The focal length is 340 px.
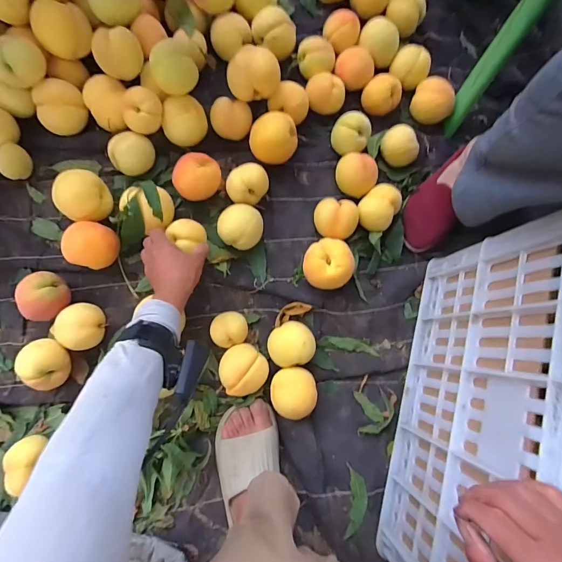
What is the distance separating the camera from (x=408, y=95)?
2.085 feet

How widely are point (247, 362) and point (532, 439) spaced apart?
355 millimetres

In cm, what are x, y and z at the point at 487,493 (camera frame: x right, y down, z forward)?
(16.9, 17.4, 28.0)

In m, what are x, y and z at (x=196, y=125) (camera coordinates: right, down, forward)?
(-0.138, -0.253, 0.557)

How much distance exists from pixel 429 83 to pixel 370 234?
29.5cm

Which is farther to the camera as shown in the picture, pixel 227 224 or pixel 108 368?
pixel 227 224

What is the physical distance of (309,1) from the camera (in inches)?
25.81

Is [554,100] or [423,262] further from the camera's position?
[423,262]

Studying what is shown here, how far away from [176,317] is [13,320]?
13.43 inches

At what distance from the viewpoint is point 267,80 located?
0.54 m

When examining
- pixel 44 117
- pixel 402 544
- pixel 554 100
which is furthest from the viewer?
pixel 44 117

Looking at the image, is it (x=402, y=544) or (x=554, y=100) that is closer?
(x=554, y=100)

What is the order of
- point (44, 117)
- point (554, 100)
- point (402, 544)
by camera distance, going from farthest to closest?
point (44, 117)
point (402, 544)
point (554, 100)

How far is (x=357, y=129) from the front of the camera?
0.57 m

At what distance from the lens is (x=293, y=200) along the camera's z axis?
604 millimetres

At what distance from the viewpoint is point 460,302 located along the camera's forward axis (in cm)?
51.0

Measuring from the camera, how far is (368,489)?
0.53 m

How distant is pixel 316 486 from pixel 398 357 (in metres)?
0.25

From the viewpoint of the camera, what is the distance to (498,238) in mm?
463

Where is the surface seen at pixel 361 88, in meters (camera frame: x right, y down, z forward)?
(0.145, -0.349, 0.619)

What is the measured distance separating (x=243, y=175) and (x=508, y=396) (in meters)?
0.46

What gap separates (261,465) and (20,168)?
0.59 m

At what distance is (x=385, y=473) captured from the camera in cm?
55.4
